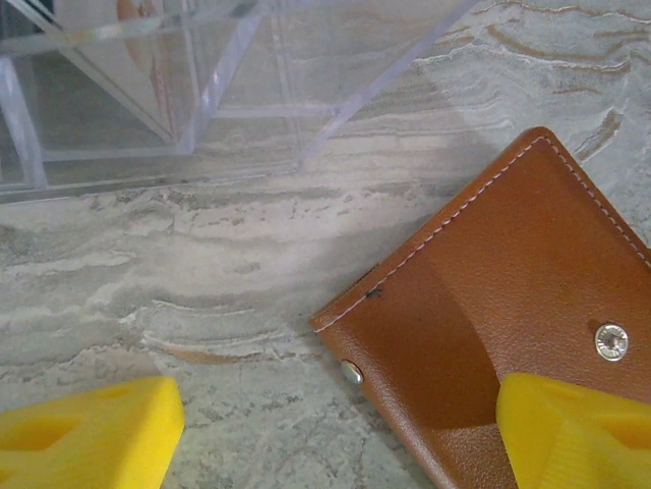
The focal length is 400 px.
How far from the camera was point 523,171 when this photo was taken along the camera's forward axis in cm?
9.7

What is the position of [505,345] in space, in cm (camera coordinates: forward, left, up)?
(9.3, -4.1, -2.4)

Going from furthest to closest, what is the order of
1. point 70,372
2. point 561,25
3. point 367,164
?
point 561,25, point 367,164, point 70,372

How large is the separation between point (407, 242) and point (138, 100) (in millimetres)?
78

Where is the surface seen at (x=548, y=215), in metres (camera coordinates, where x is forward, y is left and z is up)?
(0.097, -0.053, 0.007)

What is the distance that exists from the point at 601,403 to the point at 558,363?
0.024 meters

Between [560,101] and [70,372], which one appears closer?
[70,372]

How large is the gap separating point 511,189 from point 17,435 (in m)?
0.111

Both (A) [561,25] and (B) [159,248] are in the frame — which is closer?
(B) [159,248]

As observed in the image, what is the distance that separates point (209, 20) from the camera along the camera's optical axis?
11.0 centimetres

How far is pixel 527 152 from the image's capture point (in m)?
0.098

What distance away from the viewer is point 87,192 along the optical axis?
97mm

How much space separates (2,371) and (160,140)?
64 millimetres

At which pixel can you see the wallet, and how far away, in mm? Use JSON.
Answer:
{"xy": [510, 275], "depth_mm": 95}

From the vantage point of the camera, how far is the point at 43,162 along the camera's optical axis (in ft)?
0.317

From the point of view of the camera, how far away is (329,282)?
0.105 metres

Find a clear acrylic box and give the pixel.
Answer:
(203, 82)

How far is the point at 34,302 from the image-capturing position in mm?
92

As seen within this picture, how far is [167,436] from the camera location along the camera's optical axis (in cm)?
9.0
